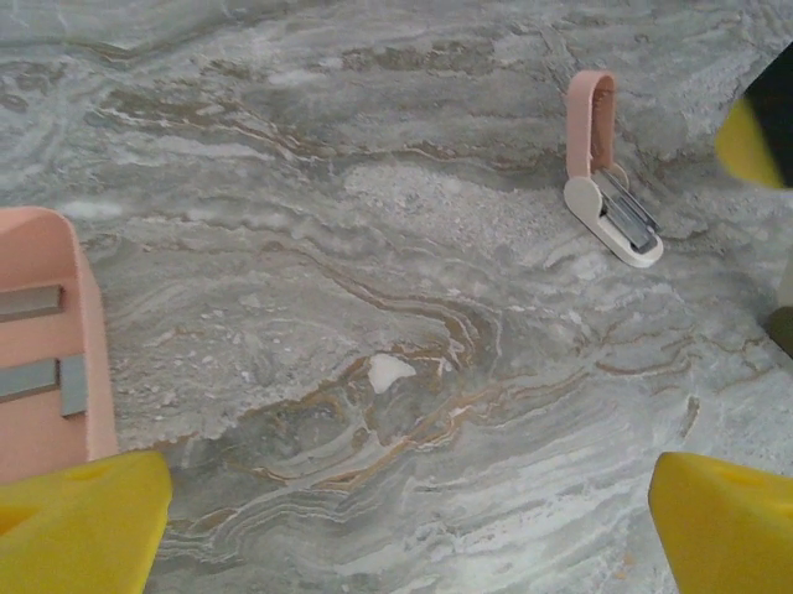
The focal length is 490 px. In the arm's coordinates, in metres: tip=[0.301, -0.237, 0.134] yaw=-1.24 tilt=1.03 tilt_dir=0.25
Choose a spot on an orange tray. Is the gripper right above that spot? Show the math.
Orange tray: pixel (98, 371)
Where the gripper would land: (372, 548)
Offset right in the image ≈ -0.110 m
Offset up in the image ≈ 0.056 m
Image right, in the arm's axes = (cos(yaw), sin(yaw)) = (cos(-1.24), sin(-1.24)) = (0.325, -0.946)
Image up, in the arm's axes = (-sin(yaw), cos(yaw)) = (0.946, 0.325)
Move = offset right × image right + offset up × image up = -0.110 × (0.325, -0.946) + 0.056 × (0.946, 0.325) = (0.017, 0.122) m
New position = tip + move = (0.301, -0.237) + (0.017, 0.122) = (0.318, -0.115) m
Distance to move = √(0.017² + 0.122²) = 0.123 m
Lined up (within 0.02 m)? 0.123 ≥ 0.02, so no
